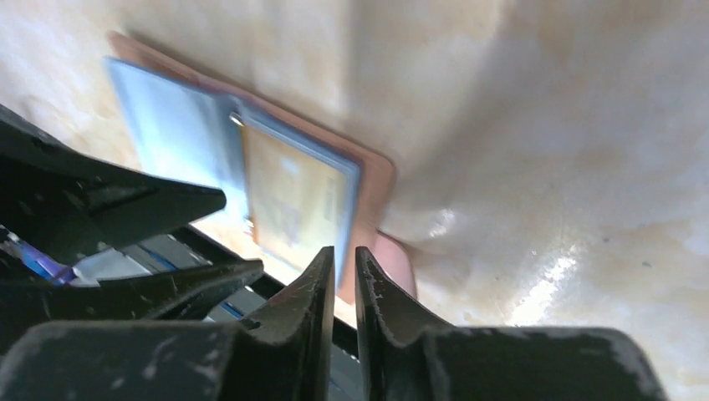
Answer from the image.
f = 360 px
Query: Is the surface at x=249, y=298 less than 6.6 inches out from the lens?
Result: No.
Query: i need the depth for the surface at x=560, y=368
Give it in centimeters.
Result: About 3.1 centimeters.
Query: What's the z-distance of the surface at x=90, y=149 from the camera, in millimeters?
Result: About 314 millimeters.
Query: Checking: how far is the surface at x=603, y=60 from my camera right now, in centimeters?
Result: About 8.3 centimeters.
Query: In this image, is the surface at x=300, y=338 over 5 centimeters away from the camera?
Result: Yes.
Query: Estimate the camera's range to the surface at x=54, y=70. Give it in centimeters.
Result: About 25.8 centimeters.
